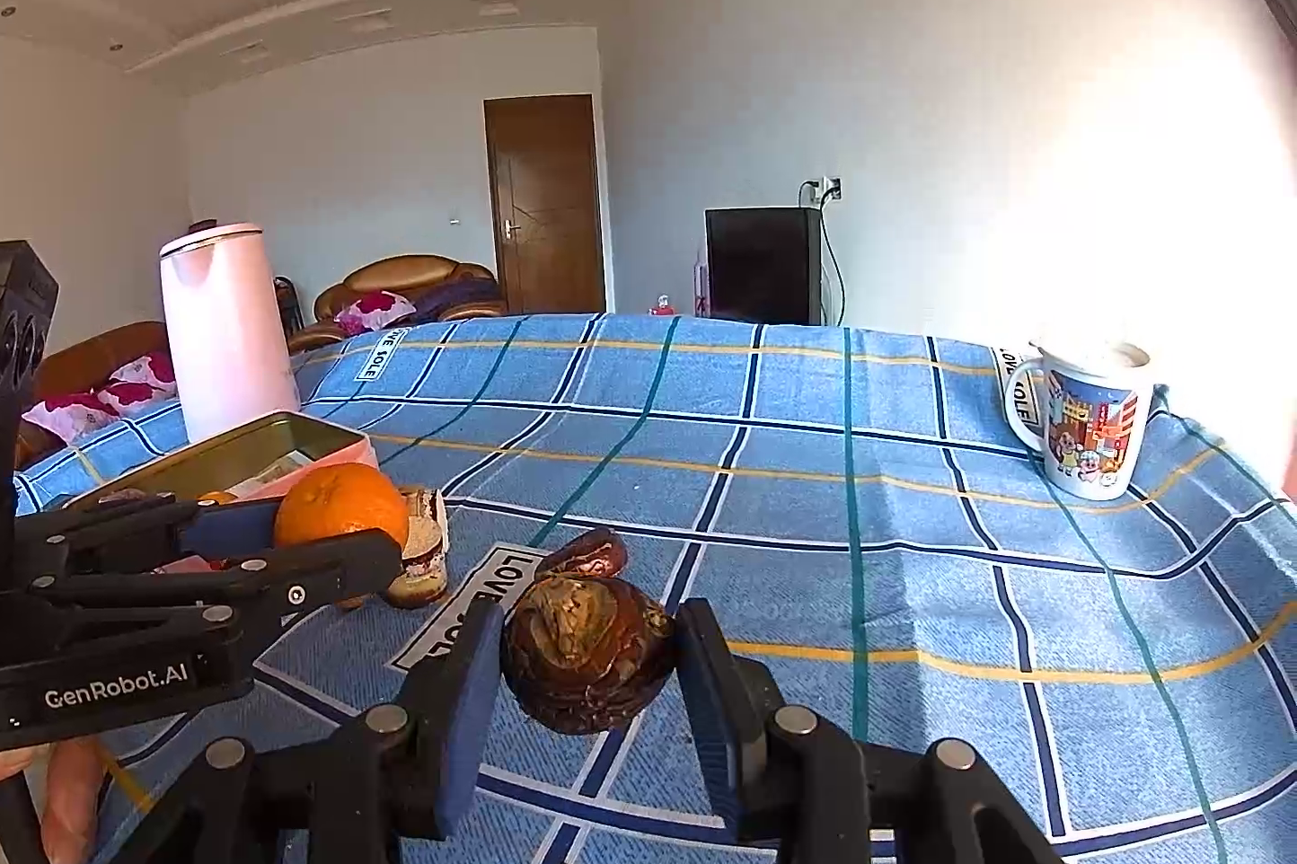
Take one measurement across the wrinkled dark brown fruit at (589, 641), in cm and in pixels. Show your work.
Real size ≈ 3.5 cm
Opposite edges: (514, 695), (650, 598)
Size in pixels = √((650 - 514)² + (695 - 598)²) = 167 px
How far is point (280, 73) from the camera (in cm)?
310.2
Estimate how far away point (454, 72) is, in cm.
347.6
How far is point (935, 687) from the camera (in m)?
0.155
